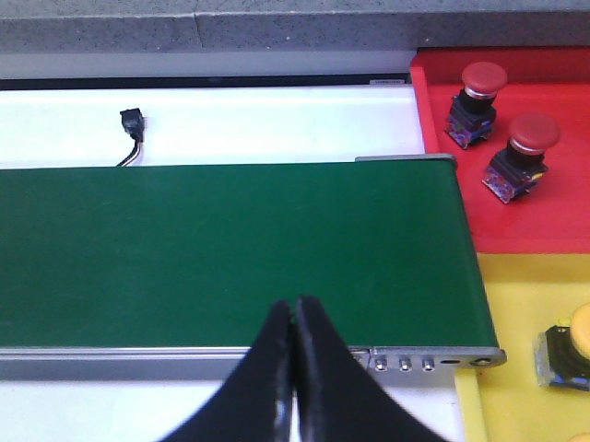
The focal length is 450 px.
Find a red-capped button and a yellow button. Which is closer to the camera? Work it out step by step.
Red-capped button: pixel (484, 77), depth: about 39.8 cm
Yellow button: pixel (581, 318), depth: about 27.3 cm
Compare the depths: 27.3 < 39.8
Answer: yellow button
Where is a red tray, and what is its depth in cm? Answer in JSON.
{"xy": [548, 221], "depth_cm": 39.6}
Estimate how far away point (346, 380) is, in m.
0.076
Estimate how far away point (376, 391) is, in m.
0.073
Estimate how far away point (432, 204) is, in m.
0.333
